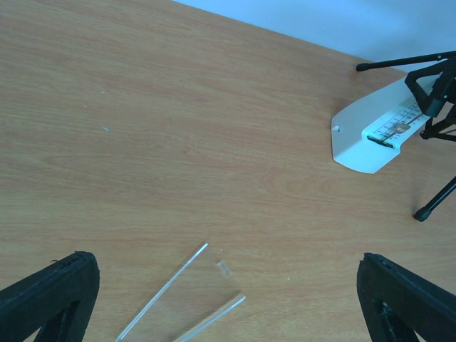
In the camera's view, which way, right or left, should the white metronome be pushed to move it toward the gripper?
Left.
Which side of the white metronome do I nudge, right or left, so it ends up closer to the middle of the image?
Right.
